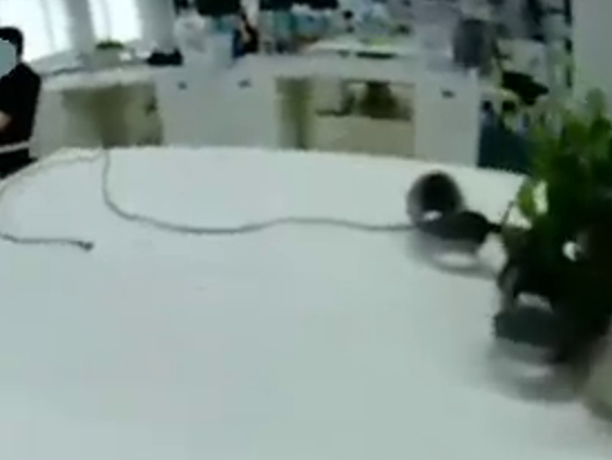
1. 4 meters — is the spot at pixel (454, 132) closer than that to the camera?
Yes.
2. what is distance of the spot at pixel (304, 360) to the camera
Use m.
~0.479 meters.
3. the depth at the spot at pixel (206, 291), in m?
~0.587 meters.
